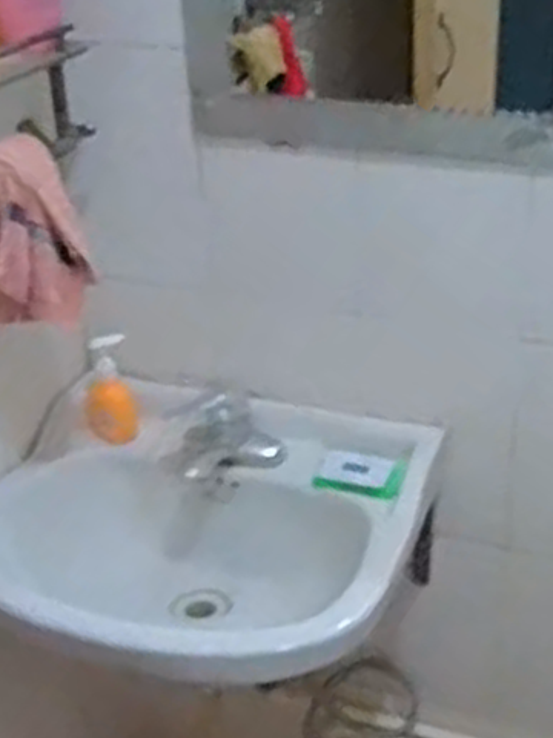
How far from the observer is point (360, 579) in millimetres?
1207

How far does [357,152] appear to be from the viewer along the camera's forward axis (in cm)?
127.1

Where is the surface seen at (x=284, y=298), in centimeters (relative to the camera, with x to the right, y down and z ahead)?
(1.2, -8.9, 144.7)

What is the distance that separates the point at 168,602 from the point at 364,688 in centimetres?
33.9

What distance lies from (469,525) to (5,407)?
0.610 meters

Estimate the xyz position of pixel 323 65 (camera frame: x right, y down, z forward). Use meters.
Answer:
(0.095, -0.598, 2.257)

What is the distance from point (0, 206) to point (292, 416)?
440mm

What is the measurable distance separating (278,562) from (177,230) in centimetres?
43.1

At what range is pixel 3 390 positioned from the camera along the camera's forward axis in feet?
4.658

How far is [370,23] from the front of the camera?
2.217 m

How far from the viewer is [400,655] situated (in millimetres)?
1544

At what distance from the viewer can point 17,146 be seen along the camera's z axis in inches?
47.31

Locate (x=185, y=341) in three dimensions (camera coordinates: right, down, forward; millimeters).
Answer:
(-119, -35, 1507)

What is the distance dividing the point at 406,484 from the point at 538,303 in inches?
10.44

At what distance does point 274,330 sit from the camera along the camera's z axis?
4.847ft

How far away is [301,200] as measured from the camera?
1.340m

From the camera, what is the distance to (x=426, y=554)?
1.494 meters
